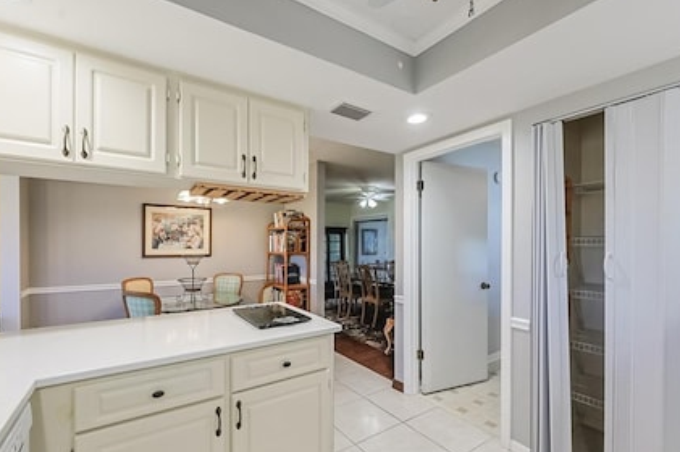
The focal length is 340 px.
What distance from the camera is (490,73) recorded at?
70.5 inches

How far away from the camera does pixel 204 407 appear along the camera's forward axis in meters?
1.29

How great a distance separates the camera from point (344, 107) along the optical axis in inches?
84.6

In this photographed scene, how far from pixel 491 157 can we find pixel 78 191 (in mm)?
4586

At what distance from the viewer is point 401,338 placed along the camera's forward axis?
3088 millimetres

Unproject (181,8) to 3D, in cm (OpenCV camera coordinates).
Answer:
(-59, -78, 125)

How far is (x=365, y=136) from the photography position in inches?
108

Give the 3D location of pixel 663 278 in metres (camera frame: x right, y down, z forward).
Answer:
(1.48, 0.26, 1.69)

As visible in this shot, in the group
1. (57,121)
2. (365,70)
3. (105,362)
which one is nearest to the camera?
(105,362)

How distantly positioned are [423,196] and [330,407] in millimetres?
1934

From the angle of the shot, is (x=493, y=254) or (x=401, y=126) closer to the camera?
(x=401, y=126)

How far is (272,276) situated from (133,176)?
11.9 feet

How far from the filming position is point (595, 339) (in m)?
2.47

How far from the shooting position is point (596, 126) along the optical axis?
2585 millimetres

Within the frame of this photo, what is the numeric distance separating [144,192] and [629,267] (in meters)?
4.60

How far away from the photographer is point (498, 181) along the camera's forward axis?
385 centimetres

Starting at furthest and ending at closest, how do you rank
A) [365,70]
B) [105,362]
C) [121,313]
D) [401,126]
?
[121,313], [401,126], [365,70], [105,362]

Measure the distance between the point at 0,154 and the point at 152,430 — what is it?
1195 mm

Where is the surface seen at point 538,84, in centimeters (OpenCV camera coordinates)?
(102, -73, 192)

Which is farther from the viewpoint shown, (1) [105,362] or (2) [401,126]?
(2) [401,126]

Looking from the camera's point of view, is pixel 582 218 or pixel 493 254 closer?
pixel 582 218

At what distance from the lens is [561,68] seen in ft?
5.78

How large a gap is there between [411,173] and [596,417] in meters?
2.32
